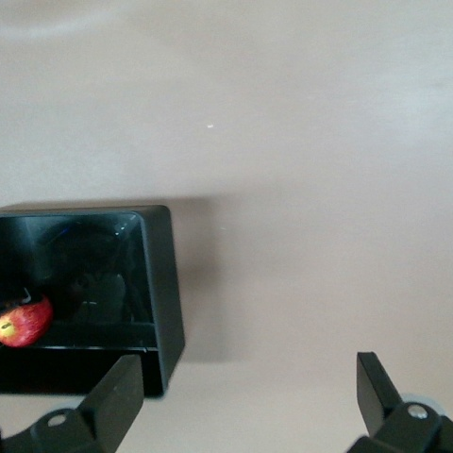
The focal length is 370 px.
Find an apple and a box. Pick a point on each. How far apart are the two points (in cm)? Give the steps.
Apple: at (21, 326), depth ≈ 49.3 cm
Box: at (100, 261), depth ≈ 51.5 cm
Difference in the image plane ≈ 13.1 cm
Depth difference = 51.5 − 49.3 = 2.2 cm
Straight-line distance = √(difference in the image plane² + depth difference²) = √(13.1² + 2.2²) = 13.3 cm
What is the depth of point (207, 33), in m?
0.453
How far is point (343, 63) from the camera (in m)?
0.442
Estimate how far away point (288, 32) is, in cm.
44.2
